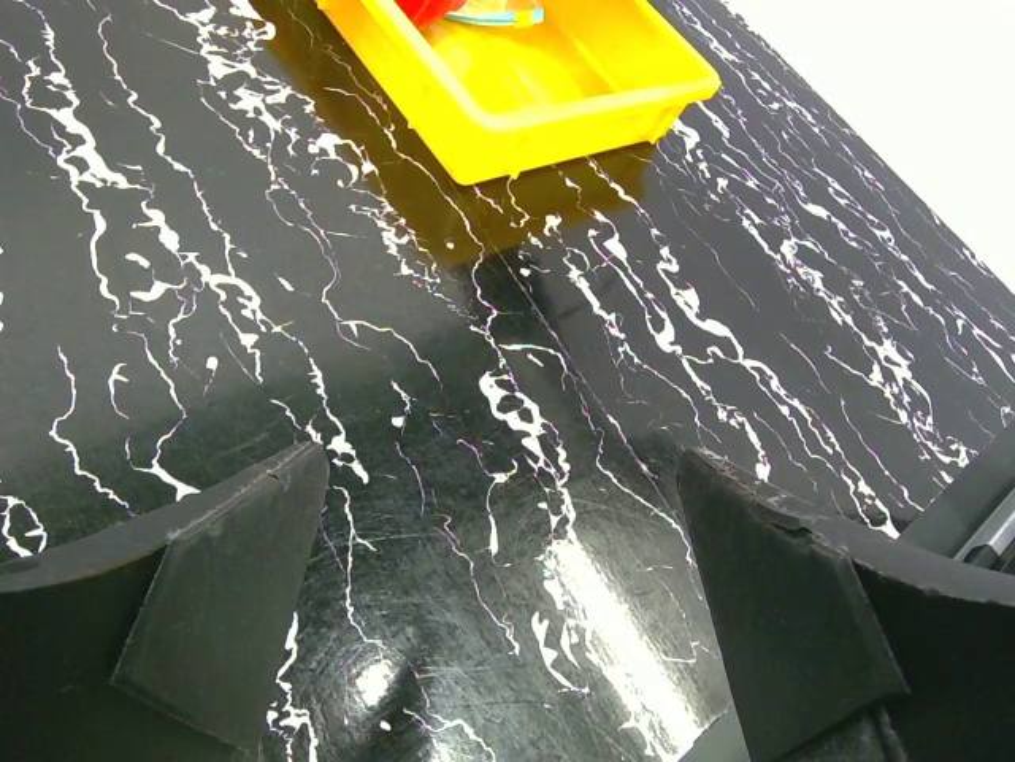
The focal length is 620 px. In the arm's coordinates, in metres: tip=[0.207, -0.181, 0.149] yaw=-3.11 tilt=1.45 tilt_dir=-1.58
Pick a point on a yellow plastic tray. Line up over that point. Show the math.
Yellow plastic tray: at (590, 107)
Where the gripper would land: (392, 605)
Offset right in the image ≈ 0.082 m
Offset up in the image ≈ 0.301 m
Image right, in the arm's axes = (cos(yaw), sin(yaw)) = (cos(-3.11), sin(-3.11)) = (-1.000, -0.032)
Image up, in the arm's axes = (-sin(yaw), cos(yaw)) = (0.032, -1.000)
Move = offset right × image right + offset up × image up = 0.082 × (-1.000, -0.032) + 0.301 × (0.032, -1.000) = (-0.072, -0.304) m
New position = tip + move = (0.207, -0.181) + (-0.072, -0.304) = (0.135, -0.485) m
Length of the move = √((-0.072)² + (-0.304)²) = 0.312 m
Lined up before the move (within 0.02 m)? 0.312 ≥ 0.02, so no
